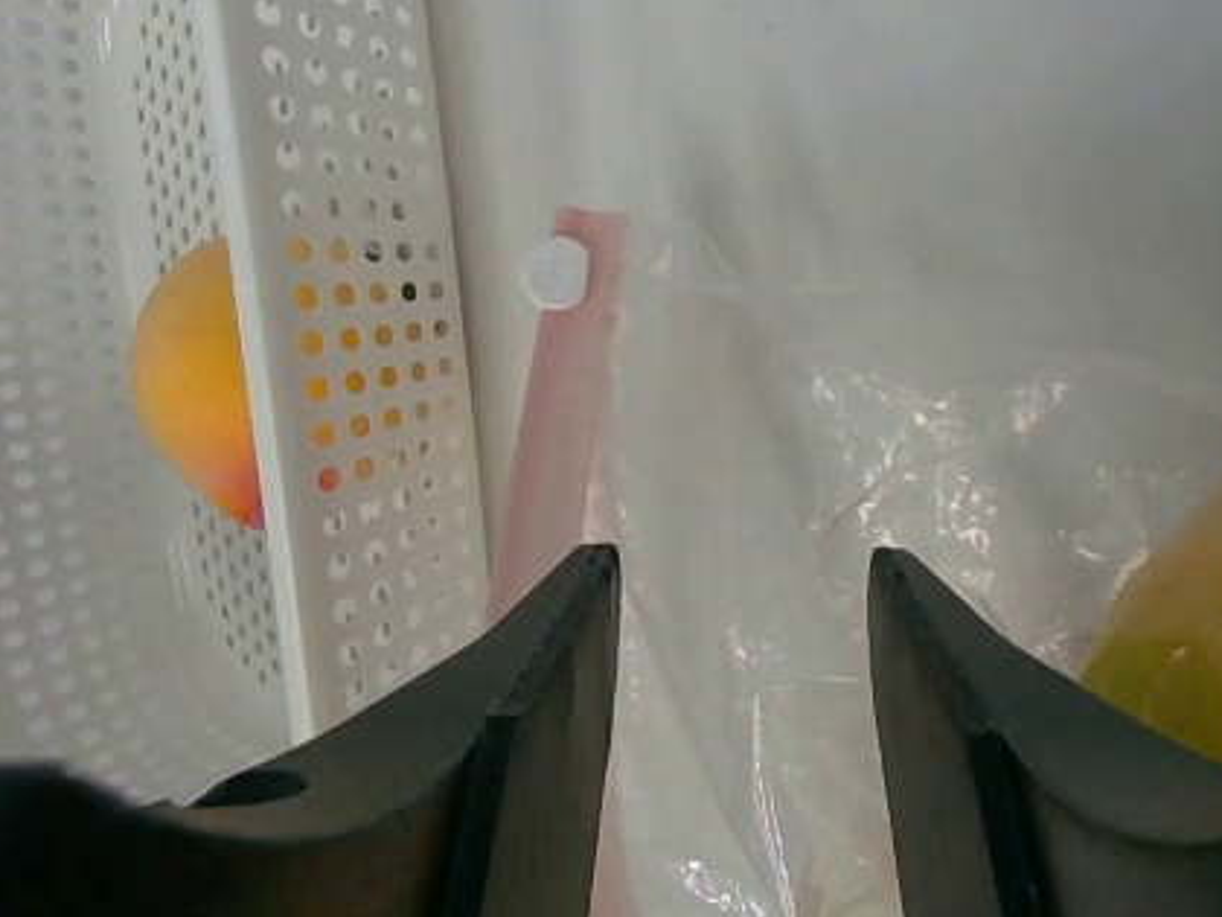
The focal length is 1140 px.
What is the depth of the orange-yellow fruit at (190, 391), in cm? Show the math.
Actual size ≈ 6.2 cm
Opposite edges: (173, 269), (207, 500)
Size in pixels = √((207 - 173)² + (500 - 269)²) = 233 px
Distance from the camera = focal length × actual size / size in pixels = 1140 × 6.2 / 233 = 30.3 cm
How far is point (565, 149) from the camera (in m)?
0.32
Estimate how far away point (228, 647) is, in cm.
45.6
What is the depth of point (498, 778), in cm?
8.0
